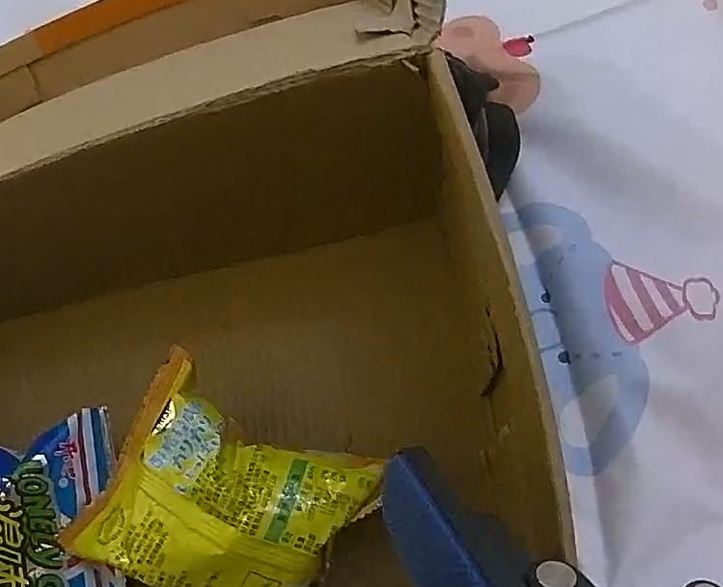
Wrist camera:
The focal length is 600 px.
Query: Work out how far point column 91, row 488 is from point column 346, row 125. Report lengths in centimetres. Number only.
Result: 16.4
Query: Let me know the depth of point column 138, row 189. Report lengths in centimetres. Number only.
Result: 19.2
Query: what depth is point column 15, row 463 at
Report lengths in centimetres. Number only.
Result: 19.5
Query: Point column 121, row 196 is how far from point column 341, row 190? Report lengths in centimetres. Number only.
Result: 8.0
